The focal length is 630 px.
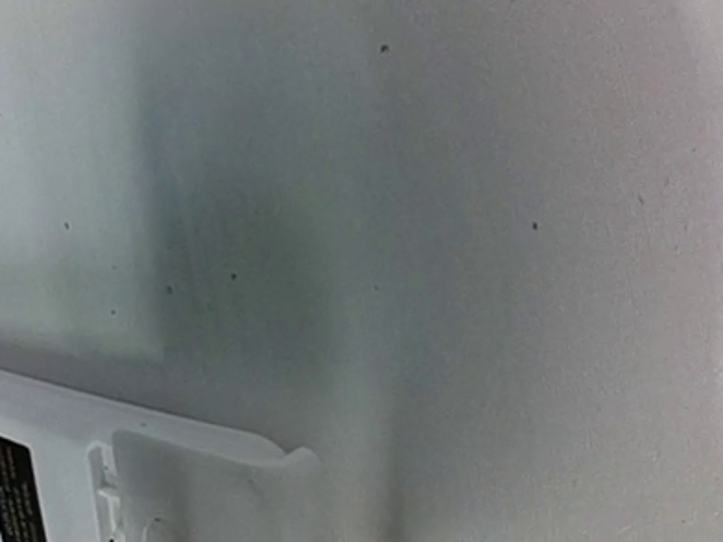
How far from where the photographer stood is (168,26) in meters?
0.104

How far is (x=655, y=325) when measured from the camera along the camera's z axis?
0.083 meters

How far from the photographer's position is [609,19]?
80 mm

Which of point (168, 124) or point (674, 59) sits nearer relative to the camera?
point (674, 59)

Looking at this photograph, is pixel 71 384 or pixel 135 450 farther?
pixel 71 384

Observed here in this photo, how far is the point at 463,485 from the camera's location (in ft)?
0.315

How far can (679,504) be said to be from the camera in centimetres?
8.4

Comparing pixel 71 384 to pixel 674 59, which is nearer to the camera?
pixel 674 59

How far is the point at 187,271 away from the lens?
0.357 feet

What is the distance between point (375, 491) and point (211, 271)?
4.7 cm

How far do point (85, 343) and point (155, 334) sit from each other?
19 millimetres

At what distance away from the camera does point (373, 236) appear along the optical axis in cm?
9.6

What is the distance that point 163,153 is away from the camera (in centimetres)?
10.8

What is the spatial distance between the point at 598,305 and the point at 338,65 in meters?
0.053

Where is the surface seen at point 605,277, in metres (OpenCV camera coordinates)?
(0.034, 0.001, 0.085)

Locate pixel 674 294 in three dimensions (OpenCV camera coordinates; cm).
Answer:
(4.4, 0.3, 8.2)

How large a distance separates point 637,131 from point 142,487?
9.2cm

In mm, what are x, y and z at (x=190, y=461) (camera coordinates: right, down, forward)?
(-25, 29, 90)

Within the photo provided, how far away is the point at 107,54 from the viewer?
0.110 m

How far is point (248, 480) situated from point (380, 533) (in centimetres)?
2.9
